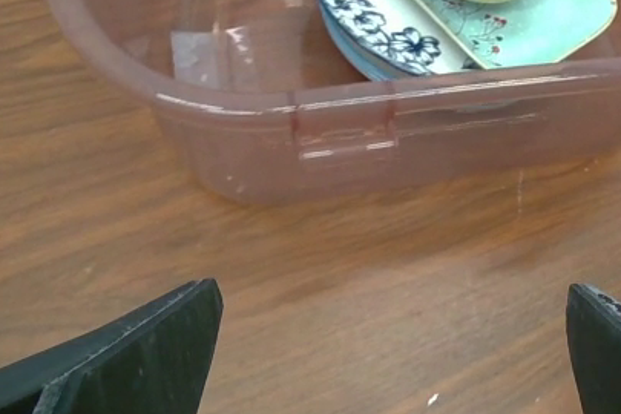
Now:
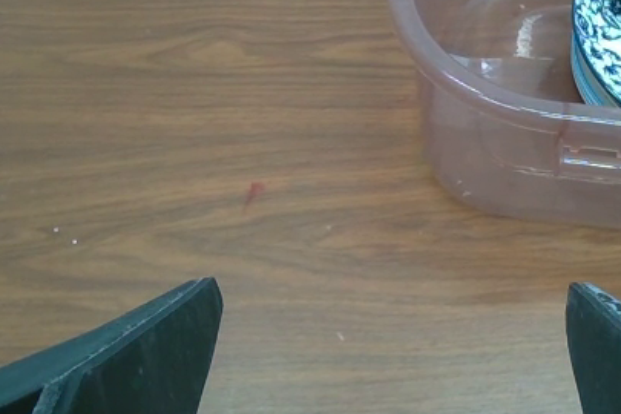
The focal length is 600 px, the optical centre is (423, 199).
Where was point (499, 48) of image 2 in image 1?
[243, 13]
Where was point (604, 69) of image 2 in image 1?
[355, 20]
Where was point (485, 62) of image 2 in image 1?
[231, 32]
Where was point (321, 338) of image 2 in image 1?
hidden
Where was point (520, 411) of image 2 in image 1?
[349, 403]
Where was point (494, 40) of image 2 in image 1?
[236, 5]
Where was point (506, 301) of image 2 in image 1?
[309, 293]
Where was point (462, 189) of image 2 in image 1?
[230, 189]
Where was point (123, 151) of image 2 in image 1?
out of view
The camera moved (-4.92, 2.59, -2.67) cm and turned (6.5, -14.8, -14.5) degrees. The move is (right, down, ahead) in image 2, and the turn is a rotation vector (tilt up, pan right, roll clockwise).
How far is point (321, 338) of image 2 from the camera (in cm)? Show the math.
Match in image 1: hidden, so can't triangulate
Depth ≈ 38.6 cm
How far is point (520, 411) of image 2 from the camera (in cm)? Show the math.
Match in image 1: (349, 403)
Lens distortion: small
Without the rotation = (349, 403) rotated by (-6.5, 14.8, 14.5) degrees = (444, 473)
Disparity in x = 444 − 520 = -76 px
Pixels from centre = 444 − 423 = 21 px
Depth = (focal length × move right − pixels from centre × move ahead) / disparity = (600 × (-4.92) − 21 × (-2.67)) / (-76) = (-2952 − (-56.07)) / (-76) = -2895.93 / (-76) = 38.1 cm
